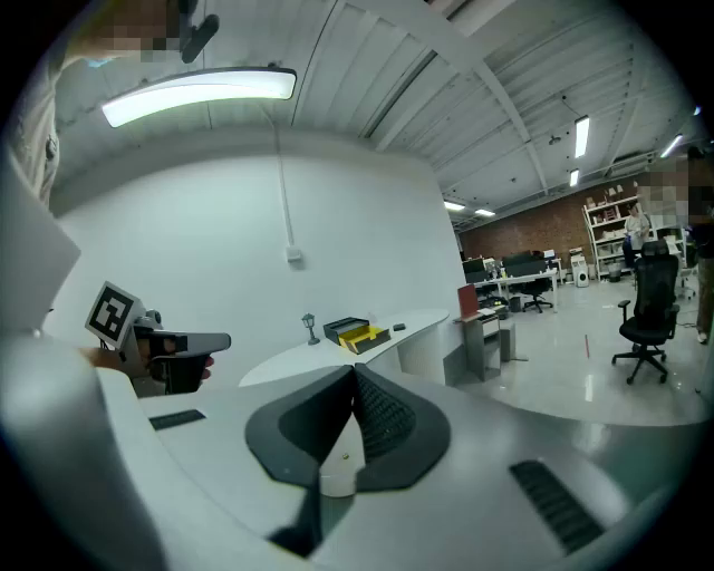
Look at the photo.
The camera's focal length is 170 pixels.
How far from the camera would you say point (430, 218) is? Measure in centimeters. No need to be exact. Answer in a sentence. Point (430, 218) is at a depth of 184 centimeters.
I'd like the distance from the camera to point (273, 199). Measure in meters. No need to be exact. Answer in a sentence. Point (273, 199) is at a depth of 1.04 meters.
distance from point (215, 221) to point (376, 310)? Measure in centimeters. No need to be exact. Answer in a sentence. A straight line from point (215, 221) to point (376, 310) would be 130 centimeters long.
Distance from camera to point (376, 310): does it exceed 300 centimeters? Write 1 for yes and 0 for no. 0
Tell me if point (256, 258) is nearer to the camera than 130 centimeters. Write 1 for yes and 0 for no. 1
